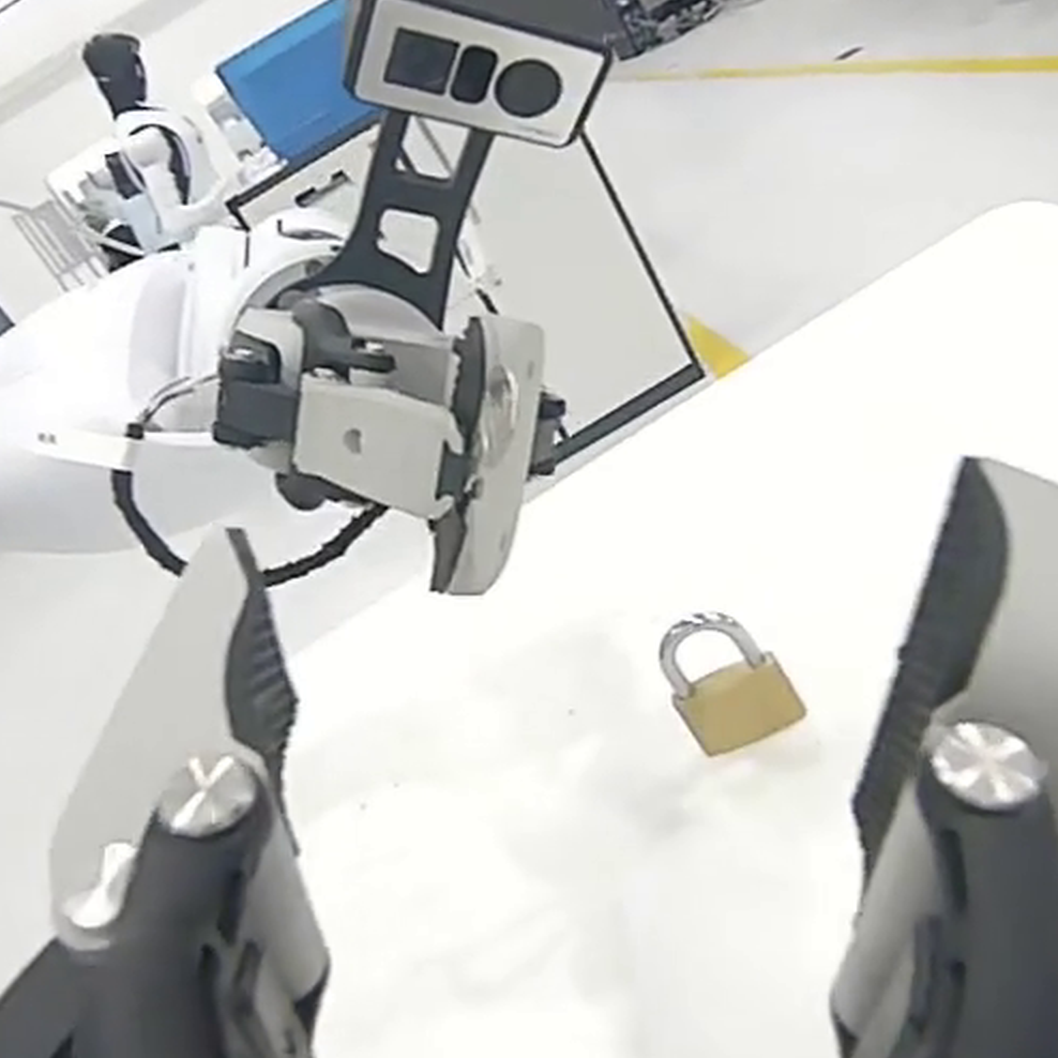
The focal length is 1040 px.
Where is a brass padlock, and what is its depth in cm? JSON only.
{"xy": [744, 703], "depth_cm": 39.9}
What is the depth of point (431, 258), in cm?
32.5
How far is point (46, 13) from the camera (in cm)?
525.1
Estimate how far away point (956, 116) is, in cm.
267.9
